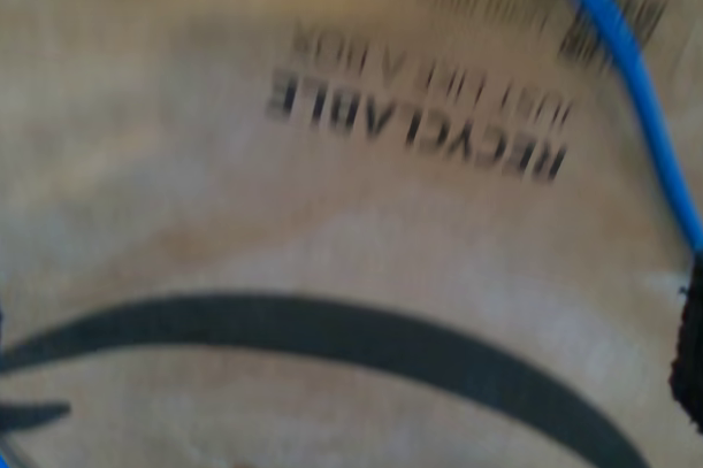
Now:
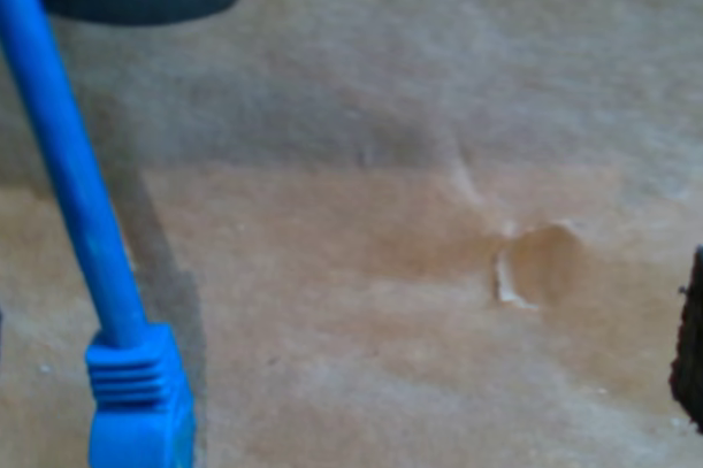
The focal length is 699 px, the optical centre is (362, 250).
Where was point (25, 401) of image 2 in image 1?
out of view
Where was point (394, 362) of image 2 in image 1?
out of view
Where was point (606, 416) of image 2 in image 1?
out of view
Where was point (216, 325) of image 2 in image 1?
out of view
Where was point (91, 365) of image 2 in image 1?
out of view
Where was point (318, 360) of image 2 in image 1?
out of view
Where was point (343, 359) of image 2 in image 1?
out of view
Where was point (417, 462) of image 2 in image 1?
out of view
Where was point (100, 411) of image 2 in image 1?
out of view
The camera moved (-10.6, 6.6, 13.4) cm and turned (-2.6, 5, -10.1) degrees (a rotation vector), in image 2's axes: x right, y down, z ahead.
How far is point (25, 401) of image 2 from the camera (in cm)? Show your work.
In image 1: out of view, so can't triangulate
Depth ≈ 12.2 cm
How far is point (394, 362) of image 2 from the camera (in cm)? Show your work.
In image 1: out of view, so can't triangulate
Depth ≈ 12.4 cm
